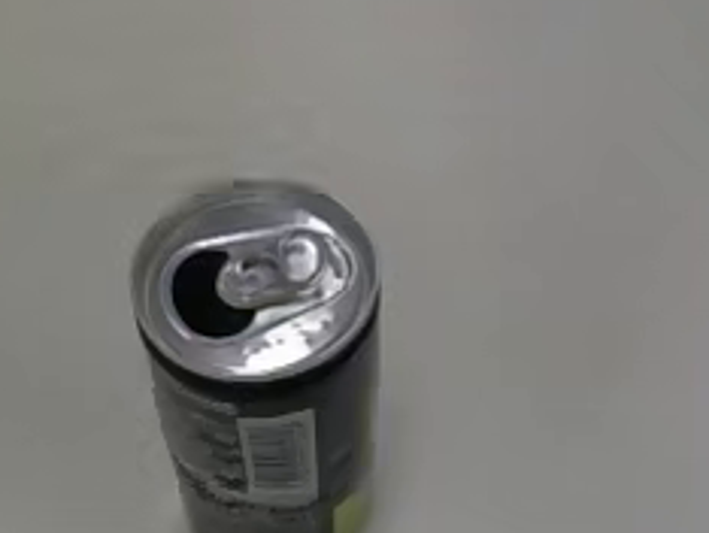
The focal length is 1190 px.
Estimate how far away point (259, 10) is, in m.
0.443
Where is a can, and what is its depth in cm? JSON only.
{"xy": [262, 337], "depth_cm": 24.4}
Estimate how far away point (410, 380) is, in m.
0.353
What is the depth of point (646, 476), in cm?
32.8
